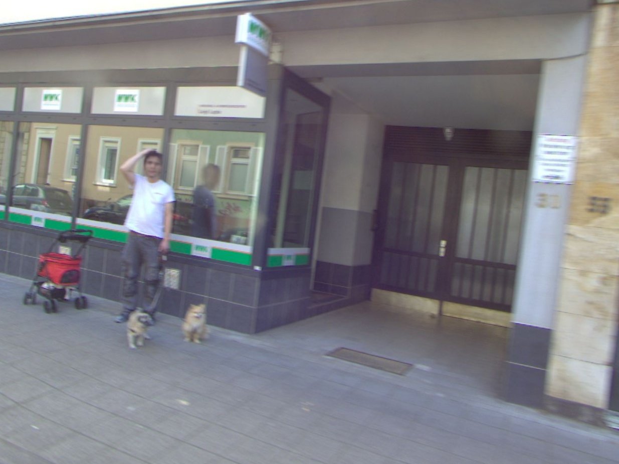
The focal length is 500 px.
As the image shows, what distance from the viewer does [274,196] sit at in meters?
5.37

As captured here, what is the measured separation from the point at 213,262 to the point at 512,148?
4.96 meters

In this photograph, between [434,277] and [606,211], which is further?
[434,277]

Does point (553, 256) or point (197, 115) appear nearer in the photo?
point (553, 256)

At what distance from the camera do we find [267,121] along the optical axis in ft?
17.5

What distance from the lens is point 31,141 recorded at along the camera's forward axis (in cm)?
942

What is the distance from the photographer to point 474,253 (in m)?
7.99

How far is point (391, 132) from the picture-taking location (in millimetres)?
8519

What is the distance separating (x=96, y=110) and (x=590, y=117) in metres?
5.67

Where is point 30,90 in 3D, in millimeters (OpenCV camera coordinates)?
(-4014, -1956, 7100)

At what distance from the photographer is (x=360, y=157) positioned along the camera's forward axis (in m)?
7.85

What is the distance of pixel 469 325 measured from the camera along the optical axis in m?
7.77

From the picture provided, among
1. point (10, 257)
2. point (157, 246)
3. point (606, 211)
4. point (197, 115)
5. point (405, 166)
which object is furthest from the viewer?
point (405, 166)

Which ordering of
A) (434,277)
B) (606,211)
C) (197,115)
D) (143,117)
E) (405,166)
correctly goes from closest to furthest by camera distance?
(606,211) < (197,115) < (143,117) < (434,277) < (405,166)

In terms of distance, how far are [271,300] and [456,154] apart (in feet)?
13.9

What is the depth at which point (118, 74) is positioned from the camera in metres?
6.33

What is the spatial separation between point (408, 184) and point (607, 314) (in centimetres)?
478

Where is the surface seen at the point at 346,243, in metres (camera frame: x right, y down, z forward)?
(0.59, 0.17, 7.91)

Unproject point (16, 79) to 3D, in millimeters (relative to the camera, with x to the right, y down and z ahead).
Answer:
(-4299, -2163, 7234)

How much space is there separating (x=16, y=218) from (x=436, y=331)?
622 cm

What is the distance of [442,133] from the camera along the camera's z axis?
26.6 feet

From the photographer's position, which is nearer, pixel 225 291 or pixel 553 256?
pixel 553 256

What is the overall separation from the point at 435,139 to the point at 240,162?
6.62m
